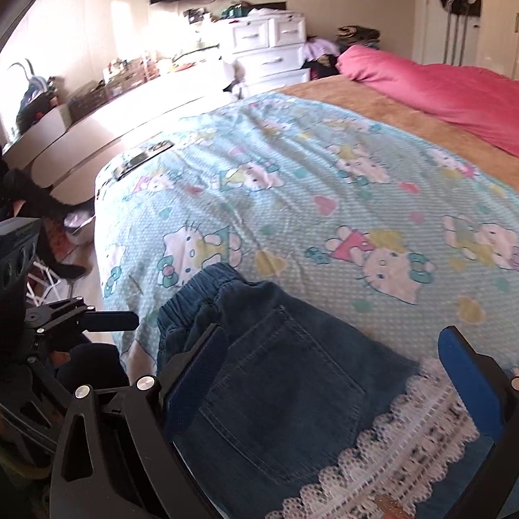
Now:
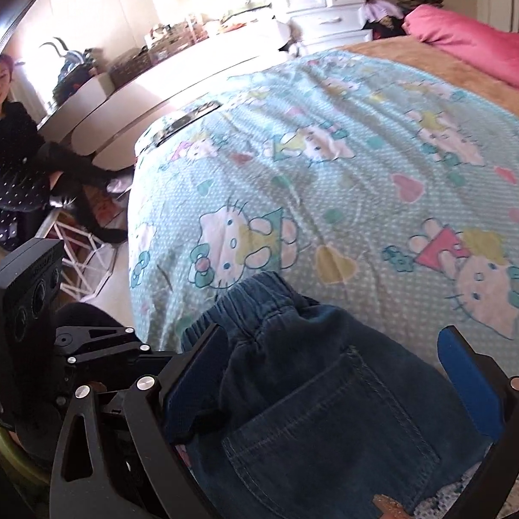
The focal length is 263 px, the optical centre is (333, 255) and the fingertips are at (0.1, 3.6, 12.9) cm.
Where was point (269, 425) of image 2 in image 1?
[226, 365]
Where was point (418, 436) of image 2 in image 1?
[344, 375]
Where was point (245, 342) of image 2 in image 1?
[207, 305]
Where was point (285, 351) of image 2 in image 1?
[235, 310]
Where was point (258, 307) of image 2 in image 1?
[216, 281]
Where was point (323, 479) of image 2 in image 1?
[273, 416]
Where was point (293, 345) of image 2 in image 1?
[241, 305]
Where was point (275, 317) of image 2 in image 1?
[227, 285]
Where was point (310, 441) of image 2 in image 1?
[257, 376]
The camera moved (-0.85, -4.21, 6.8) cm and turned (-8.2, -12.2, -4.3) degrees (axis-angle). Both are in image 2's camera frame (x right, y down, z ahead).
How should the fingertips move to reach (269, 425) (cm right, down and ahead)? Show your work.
Same point in image 1: (226, 365)
Lens distortion: too large to triangulate
Depth by eye: about 11.6 cm
Right of the camera: about -3.4 cm
Down from the camera: about 9.1 cm
Offset = (right, down, depth) - fingertips = (-3.4, 9.1, 11.6) - (0.1, 3.6, 12.9) = (-3.5, 5.5, -1.3) cm
Would closing now pinch that exact spot? no
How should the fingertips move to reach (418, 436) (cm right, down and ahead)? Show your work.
Same point in image 1: (344, 375)
Lens distortion: too large to triangulate
Depth by eye: about 12.1 cm
Right of the camera: about 5.0 cm
Down from the camera: about 10.6 cm
Offset = (right, down, depth) - fingertips = (5.0, 10.6, 12.1) - (0.1, 3.6, 12.9) = (4.9, 7.0, -0.8) cm
Would closing now pinch that exact spot? no
